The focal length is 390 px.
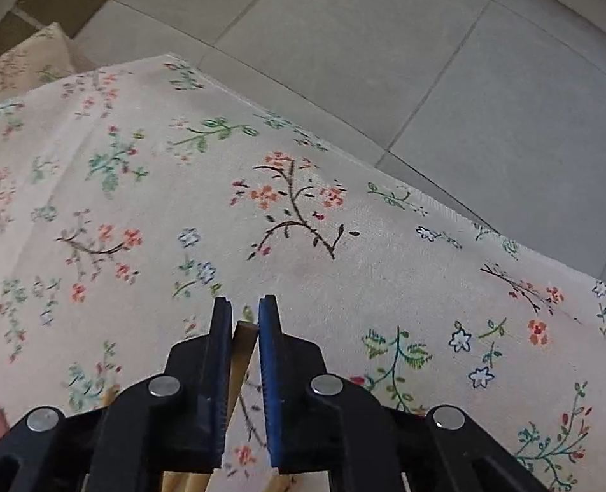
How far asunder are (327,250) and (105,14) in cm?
70.6

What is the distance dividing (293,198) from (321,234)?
0.020 m

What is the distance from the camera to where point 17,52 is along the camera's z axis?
29.1 centimetres

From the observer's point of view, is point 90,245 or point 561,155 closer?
point 90,245

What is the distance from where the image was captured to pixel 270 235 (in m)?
0.166

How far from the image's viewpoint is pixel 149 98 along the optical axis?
195 millimetres

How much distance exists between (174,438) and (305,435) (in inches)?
0.97

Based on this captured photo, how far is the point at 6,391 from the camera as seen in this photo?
185 mm

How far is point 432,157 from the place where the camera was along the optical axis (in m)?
0.424

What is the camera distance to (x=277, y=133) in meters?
0.197

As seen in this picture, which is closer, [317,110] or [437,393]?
[437,393]

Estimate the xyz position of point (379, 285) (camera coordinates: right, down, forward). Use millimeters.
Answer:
(31, 16, 155)

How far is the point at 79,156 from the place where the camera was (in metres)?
0.197

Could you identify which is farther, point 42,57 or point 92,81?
point 42,57

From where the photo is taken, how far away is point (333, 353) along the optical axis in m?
0.154

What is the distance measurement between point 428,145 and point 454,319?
32.6 cm

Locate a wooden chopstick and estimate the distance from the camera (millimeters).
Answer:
(243, 348), 126 millimeters

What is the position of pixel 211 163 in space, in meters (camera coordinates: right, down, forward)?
(-0.042, -0.039, 0.177)
